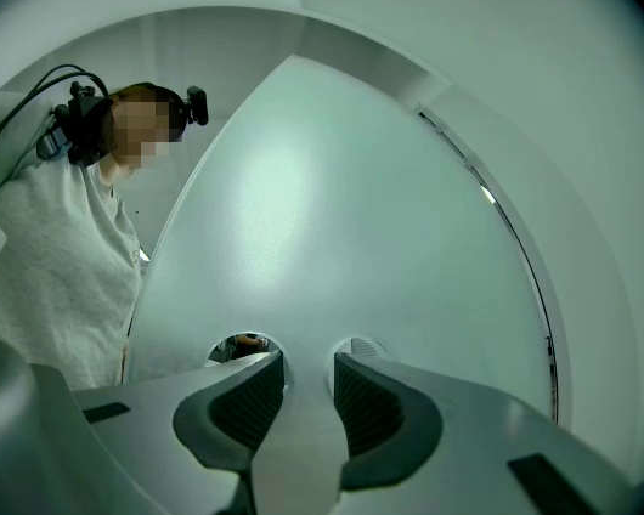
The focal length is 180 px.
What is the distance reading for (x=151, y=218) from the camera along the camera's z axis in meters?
2.538

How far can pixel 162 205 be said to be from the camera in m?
2.424

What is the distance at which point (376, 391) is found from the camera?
0.065m

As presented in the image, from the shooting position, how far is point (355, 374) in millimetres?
80

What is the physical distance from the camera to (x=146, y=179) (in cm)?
201.4

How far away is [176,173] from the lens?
2.085m
